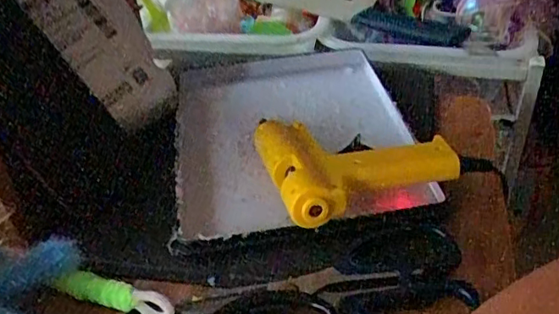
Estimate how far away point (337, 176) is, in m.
0.387
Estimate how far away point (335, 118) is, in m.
0.454
